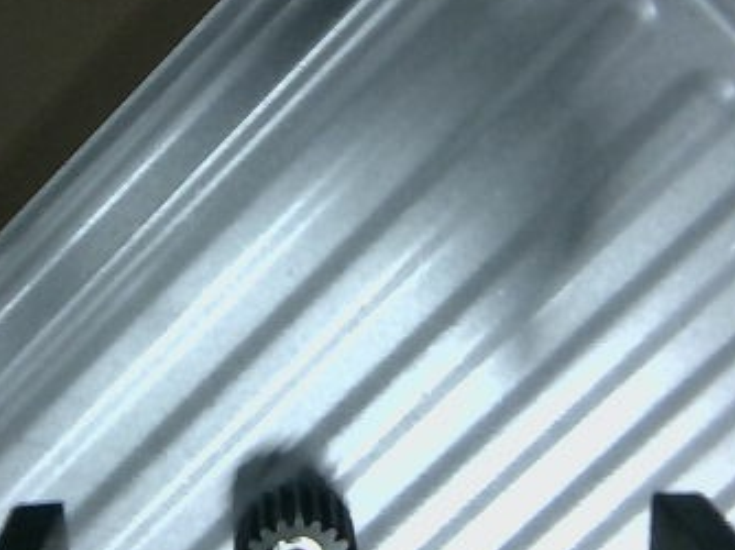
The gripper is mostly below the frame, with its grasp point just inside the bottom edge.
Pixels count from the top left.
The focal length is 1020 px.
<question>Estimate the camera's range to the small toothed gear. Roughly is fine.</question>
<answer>Roughly 18 cm.</answer>
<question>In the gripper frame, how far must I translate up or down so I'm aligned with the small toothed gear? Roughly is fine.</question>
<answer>1 cm down.</answer>
